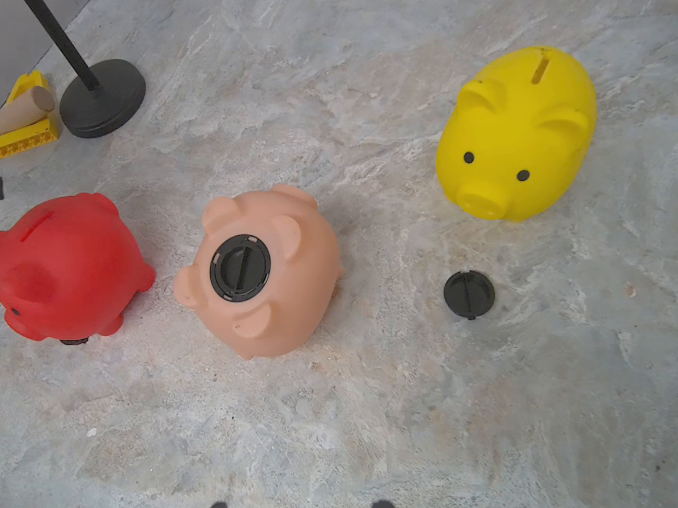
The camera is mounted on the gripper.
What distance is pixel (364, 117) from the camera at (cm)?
Close to 43.6 centimeters.

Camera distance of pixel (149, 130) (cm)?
Roughly 48.0 centimeters.

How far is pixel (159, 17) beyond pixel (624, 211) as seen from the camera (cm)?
23.6 centimeters.

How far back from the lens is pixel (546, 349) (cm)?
Close to 30.5 centimeters.

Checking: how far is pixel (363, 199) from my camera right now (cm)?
Maybe 38.8 centimeters.

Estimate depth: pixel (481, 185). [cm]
The depth is 30.1 centimeters.

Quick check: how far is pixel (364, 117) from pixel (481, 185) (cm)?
I get 17.8 centimeters.

